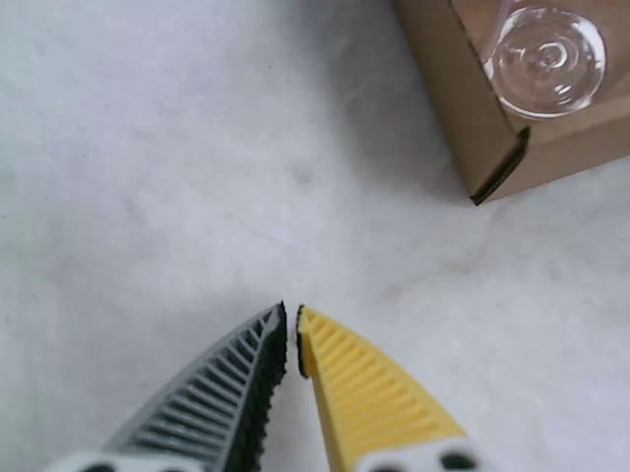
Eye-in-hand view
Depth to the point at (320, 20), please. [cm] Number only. 18.5
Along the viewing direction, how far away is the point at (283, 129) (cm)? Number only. 17.6
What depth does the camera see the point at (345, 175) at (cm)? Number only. 17.0
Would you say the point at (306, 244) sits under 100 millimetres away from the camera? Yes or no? No
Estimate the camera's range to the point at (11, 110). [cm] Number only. 19.0
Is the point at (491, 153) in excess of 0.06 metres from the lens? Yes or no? Yes
